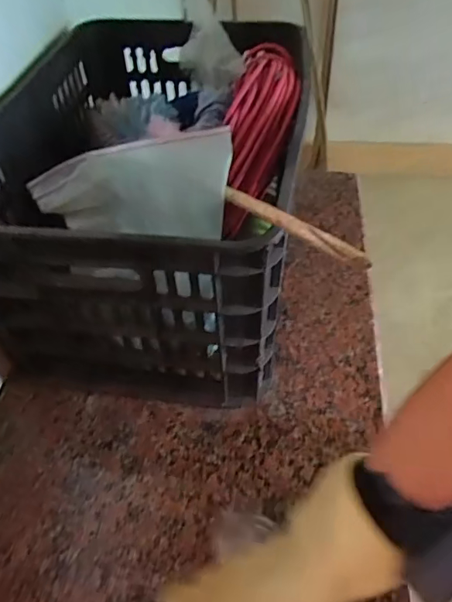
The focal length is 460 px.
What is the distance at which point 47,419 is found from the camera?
556 millimetres

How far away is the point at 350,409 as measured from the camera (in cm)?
54.5

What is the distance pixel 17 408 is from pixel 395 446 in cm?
43.9

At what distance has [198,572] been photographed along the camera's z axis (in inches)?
16.49

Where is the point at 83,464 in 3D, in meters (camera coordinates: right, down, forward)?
(-0.158, 0.182, 0.513)

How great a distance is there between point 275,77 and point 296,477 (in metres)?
0.454

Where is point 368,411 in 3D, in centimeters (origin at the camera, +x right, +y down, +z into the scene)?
(16.8, 13.0, 54.5)

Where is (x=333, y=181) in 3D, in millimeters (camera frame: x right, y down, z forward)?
(198, -220, 849)

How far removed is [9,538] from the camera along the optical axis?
47.0 cm

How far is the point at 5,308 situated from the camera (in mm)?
462

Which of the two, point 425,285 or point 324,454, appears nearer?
point 324,454

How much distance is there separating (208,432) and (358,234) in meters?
0.422

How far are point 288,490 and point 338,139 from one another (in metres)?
1.709

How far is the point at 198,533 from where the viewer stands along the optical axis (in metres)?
0.465

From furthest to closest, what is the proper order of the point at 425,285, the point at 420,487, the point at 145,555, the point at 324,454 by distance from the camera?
the point at 425,285 > the point at 324,454 > the point at 145,555 > the point at 420,487

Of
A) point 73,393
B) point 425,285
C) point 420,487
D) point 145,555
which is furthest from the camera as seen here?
point 425,285

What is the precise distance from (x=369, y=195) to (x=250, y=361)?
5.607 feet

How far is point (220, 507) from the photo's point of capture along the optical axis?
48.0cm

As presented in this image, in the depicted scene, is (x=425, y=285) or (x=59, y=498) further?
(x=425, y=285)

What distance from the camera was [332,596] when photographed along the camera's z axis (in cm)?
33.9

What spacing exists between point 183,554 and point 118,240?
12.27 inches

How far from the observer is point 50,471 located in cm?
51.0

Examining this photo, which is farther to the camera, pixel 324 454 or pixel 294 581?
pixel 324 454
